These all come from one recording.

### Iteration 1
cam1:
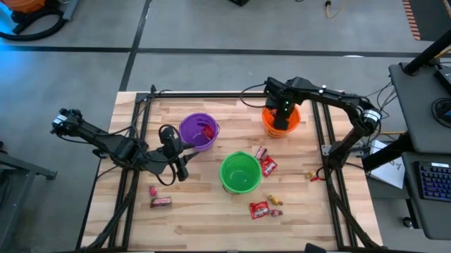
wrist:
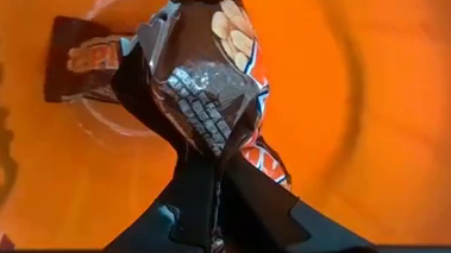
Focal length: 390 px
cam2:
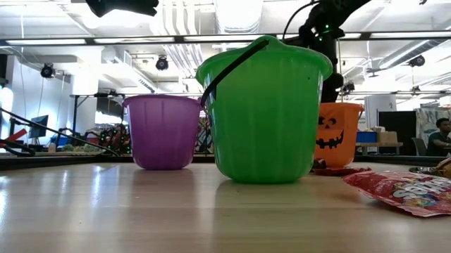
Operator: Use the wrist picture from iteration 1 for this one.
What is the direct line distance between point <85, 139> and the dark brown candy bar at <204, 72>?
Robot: Measured in 3D, the distance from point <85, 139> to the dark brown candy bar at <204, 72> is 118 mm.

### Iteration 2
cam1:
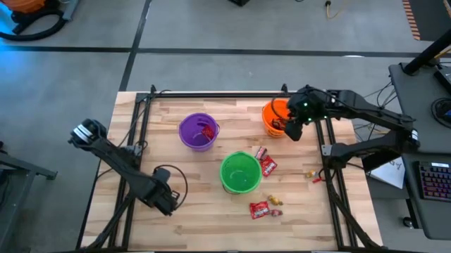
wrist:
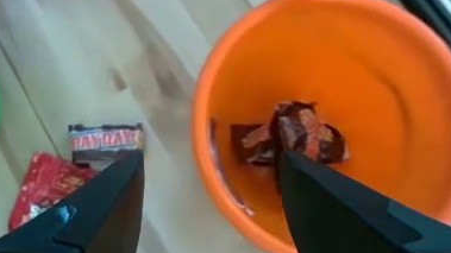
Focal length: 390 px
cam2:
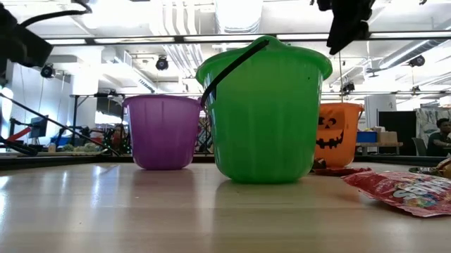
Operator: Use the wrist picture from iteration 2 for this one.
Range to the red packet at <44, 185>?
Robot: The camera sees the red packet at <44, 185> at a depth of 335 mm.
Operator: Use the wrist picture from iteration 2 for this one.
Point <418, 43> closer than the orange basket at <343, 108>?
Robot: Yes
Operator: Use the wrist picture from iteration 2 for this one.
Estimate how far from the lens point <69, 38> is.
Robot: The distance from the camera to point <69, 38> is 362 mm.
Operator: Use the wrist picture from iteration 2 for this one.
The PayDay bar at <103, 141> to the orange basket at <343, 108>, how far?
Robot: The direct distance between the PayDay bar at <103, 141> and the orange basket at <343, 108> works out to 206 mm.
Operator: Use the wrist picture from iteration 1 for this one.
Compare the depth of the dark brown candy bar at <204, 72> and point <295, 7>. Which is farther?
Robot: When the dark brown candy bar at <204, 72> and point <295, 7> are compared by camera distance, the farther is point <295, 7>.
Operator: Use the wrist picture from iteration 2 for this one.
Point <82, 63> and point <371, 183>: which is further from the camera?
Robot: Of point <82, 63> and point <371, 183>, the one sitting further away is point <82, 63>.
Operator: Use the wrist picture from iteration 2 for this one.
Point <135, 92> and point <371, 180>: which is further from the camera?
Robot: Depth comparison of point <135, 92> and point <371, 180>: the farther is point <135, 92>.
